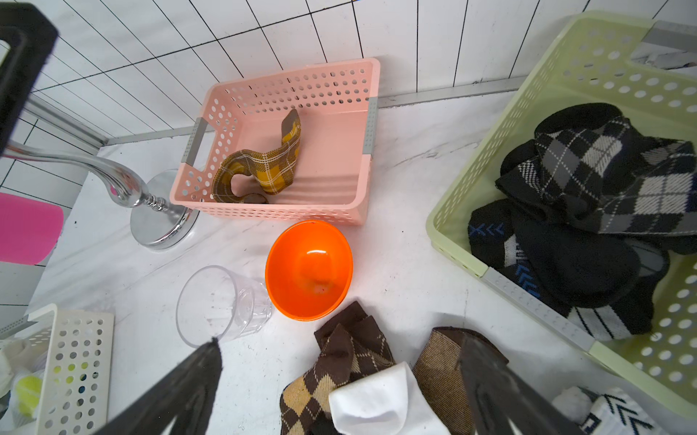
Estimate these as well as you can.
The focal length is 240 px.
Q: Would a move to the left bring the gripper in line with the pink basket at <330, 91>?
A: yes
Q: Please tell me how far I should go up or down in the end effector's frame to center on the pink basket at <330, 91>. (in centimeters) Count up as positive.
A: +8.2
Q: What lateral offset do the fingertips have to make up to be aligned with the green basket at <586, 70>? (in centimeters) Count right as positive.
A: +29.5
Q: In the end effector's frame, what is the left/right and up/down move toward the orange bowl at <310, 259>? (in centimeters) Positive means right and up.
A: [-4.0, -10.8]
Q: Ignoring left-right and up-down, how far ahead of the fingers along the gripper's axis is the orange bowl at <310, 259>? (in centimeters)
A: 21.1
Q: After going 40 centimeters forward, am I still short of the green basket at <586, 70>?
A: no
